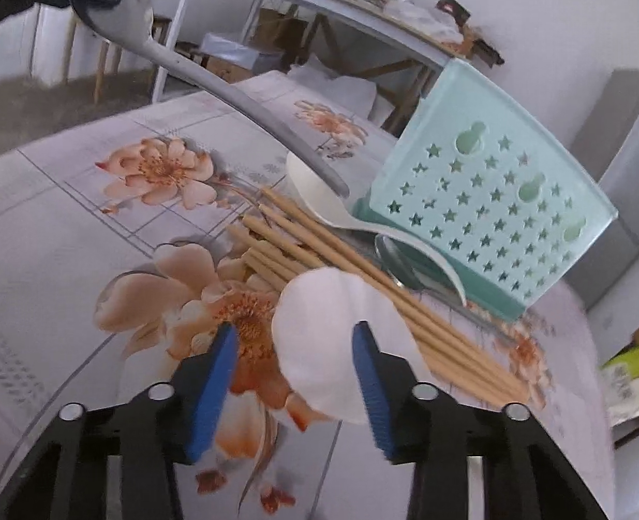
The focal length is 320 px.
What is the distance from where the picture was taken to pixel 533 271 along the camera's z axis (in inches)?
8.72

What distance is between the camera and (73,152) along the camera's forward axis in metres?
0.16

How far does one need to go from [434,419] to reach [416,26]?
107.4cm

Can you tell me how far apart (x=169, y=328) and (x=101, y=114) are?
1.38m

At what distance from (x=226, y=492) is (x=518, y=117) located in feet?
0.79

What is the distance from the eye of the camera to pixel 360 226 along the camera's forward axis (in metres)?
0.22

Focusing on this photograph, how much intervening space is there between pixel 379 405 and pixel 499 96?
7.24 inches

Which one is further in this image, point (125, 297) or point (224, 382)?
point (125, 297)

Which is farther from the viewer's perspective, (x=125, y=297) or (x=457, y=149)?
(x=457, y=149)

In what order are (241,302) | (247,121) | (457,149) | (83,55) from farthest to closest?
(83,55), (247,121), (457,149), (241,302)

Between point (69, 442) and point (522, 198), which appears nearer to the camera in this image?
point (69, 442)

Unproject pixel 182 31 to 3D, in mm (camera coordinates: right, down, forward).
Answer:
(-868, -1498, 1541)

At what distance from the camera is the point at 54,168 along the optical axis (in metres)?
0.14

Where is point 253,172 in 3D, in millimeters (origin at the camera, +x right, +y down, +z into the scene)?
(-50, -67, 233)

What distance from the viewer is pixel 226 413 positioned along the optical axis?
0.10 metres

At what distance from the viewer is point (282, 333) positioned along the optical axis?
13.7 centimetres

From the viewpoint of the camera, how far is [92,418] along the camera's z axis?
0.191 ft

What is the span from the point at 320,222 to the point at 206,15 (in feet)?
7.38

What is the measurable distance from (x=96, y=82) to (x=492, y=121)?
1507mm

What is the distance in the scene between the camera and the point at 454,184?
198 mm

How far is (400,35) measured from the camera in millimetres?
753

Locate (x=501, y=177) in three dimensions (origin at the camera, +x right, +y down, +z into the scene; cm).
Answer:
(12.4, -5.5, 18.6)

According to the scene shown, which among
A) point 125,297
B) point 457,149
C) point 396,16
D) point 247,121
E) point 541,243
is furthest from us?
point 396,16
